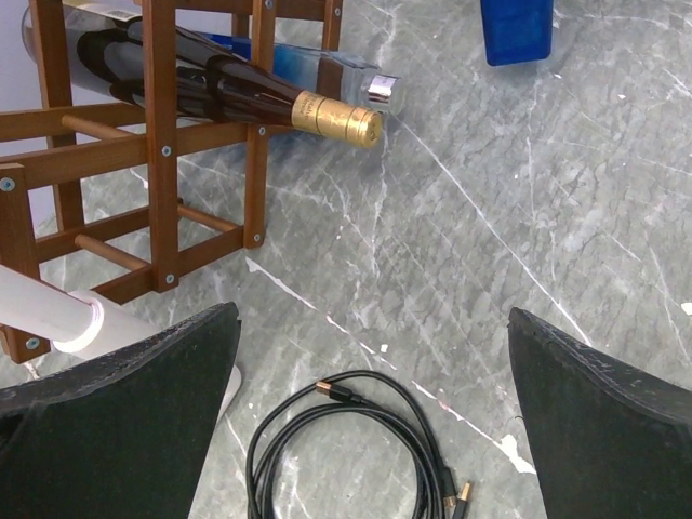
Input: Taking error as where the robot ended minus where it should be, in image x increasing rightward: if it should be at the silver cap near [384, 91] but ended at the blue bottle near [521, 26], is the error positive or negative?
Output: positive
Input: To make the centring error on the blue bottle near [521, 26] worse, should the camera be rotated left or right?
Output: left
